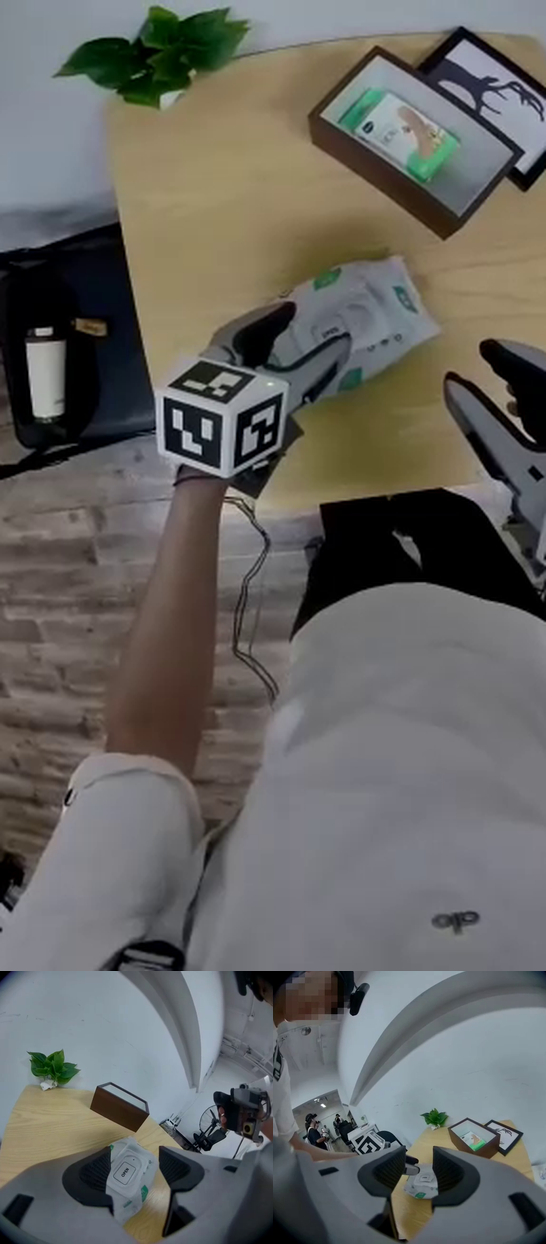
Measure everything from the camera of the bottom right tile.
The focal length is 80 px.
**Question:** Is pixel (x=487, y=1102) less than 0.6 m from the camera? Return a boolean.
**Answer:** True

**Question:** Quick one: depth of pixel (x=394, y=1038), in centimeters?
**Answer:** Relative to the camera, pixel (x=394, y=1038) sits at a depth of 50.5 cm.

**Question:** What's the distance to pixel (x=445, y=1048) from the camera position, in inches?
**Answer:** The distance between the lens and pixel (x=445, y=1048) is 14.5 in.

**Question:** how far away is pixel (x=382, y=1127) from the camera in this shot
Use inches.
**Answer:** The range from the camera to pixel (x=382, y=1127) is 58.2 in.

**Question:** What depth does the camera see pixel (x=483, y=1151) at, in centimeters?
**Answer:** Looking through the camera, pixel (x=483, y=1151) is about 18.2 cm away.

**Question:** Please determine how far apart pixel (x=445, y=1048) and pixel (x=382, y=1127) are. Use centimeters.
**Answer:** The segment joining pixel (x=445, y=1048) and pixel (x=382, y=1127) has a length of 150.9 cm.

